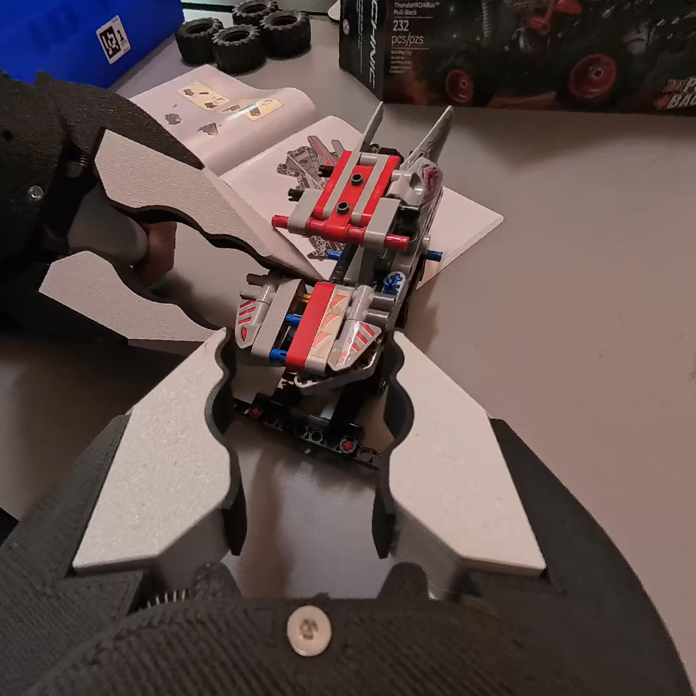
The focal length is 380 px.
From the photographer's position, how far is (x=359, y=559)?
164 millimetres

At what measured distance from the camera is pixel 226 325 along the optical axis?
0.235 meters

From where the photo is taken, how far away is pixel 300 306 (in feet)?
0.526

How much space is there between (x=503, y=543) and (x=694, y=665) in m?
0.153

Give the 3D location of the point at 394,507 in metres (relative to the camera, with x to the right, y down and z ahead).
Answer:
(0.008, 0.030, 0.070)

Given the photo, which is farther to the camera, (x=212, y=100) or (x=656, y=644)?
(x=212, y=100)

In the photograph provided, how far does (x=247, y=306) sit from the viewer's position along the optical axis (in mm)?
155

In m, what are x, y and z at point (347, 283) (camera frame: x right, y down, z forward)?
(-0.002, -0.027, 0.170)

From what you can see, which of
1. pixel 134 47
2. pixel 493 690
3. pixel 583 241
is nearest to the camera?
pixel 493 690

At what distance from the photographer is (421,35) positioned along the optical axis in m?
0.324

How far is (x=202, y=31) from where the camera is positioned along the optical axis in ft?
1.448

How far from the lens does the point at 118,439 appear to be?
78 millimetres

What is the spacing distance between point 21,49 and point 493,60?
15.88 inches

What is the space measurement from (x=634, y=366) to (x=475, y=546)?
7.84 inches

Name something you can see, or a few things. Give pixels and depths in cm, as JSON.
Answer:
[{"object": "open instruction booklet", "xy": [229, 118], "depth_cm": 33.2}]

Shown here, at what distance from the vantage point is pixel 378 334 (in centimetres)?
14.5

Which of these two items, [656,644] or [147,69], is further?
[147,69]

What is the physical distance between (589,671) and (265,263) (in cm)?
14.4
